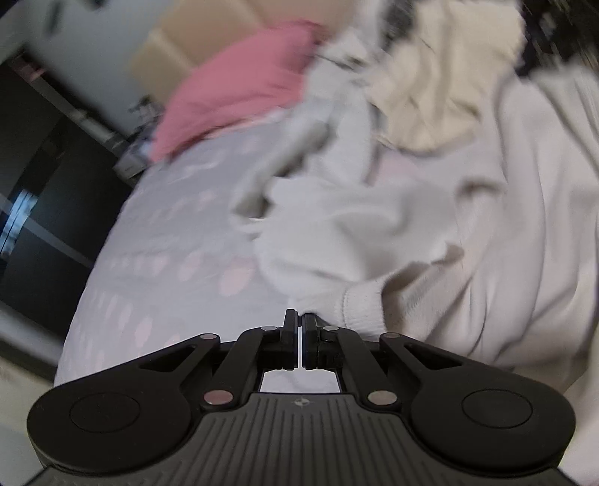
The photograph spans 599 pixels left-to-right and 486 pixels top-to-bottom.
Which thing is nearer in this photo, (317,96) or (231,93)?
(317,96)

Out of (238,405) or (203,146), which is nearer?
(238,405)

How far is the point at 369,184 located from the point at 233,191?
313 millimetres

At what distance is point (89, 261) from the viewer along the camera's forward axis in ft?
5.556

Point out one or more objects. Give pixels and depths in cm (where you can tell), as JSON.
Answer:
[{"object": "sweatshirt", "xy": [431, 232]}, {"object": "ribbed cuff", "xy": [361, 304]}, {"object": "bed sheet", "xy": [169, 243], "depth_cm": 61.1}]

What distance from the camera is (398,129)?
32.3cm

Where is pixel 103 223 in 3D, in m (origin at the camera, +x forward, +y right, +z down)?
(1.771, -1.555, -0.183)

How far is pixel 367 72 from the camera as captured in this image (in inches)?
14.63

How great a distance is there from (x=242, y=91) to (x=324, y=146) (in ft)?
1.523

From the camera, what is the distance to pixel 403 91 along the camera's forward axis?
0.310 metres

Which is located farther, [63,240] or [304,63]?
[63,240]

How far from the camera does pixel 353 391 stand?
0.070m

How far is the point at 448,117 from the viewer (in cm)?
27.6

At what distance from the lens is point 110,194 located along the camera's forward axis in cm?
180.5

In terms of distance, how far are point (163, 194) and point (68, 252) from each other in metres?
1.483

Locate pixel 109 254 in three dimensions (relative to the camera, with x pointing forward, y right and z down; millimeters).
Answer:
(975, -816, 33)

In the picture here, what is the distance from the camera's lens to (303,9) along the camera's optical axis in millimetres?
717

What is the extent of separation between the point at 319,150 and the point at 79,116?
232.8 cm
